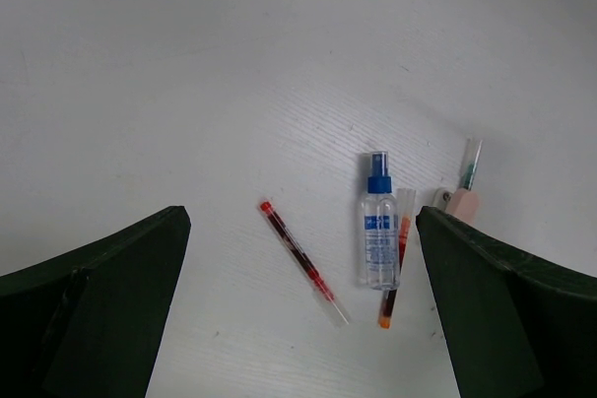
Question: When laying out callouts, which side of the blue cap at pixel 379,181, right or left, is nearer the gripper?
[A] right [B] left
Answer: B

Question: To grab the pink eraser, should the gripper head right or left in the camera's view?
[A] right [B] left
Answer: A

Question: If someone said the camera shows the pink eraser on the gripper's right, would you agree or disagree?
[A] agree [B] disagree
Answer: A

